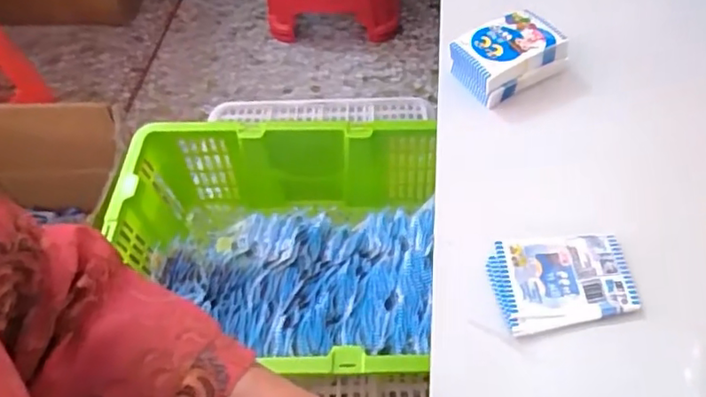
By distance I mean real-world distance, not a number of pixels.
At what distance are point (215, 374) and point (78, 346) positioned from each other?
3.00 inches

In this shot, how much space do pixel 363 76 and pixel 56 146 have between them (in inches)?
30.74

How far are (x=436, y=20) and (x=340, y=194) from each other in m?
0.929

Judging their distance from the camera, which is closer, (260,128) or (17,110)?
(260,128)

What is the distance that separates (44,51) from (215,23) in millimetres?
451

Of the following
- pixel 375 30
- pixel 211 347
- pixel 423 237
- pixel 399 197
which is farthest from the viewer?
pixel 375 30

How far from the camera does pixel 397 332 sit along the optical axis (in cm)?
74.7

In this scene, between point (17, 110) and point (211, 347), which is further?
point (17, 110)

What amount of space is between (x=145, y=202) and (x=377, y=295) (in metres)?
0.343

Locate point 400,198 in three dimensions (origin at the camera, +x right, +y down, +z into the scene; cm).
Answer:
(7.7, -0.2, 94.2)

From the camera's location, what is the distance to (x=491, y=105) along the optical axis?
60.3 cm

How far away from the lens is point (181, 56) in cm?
163.0

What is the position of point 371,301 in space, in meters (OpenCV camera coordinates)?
(0.025, 0.131, 0.776)

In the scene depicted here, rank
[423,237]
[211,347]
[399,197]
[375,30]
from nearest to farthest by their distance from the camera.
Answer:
[211,347], [423,237], [399,197], [375,30]

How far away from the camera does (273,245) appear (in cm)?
84.2

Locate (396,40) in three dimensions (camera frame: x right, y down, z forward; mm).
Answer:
(120, -439, 1604)

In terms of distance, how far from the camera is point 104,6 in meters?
1.576

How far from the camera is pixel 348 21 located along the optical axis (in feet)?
5.346

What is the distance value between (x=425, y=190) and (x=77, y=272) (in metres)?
0.651

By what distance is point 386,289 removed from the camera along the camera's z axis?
2.567 ft

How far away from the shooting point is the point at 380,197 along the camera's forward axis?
0.940 m

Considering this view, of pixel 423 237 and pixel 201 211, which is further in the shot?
pixel 201 211

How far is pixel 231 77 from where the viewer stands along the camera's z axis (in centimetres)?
159.1
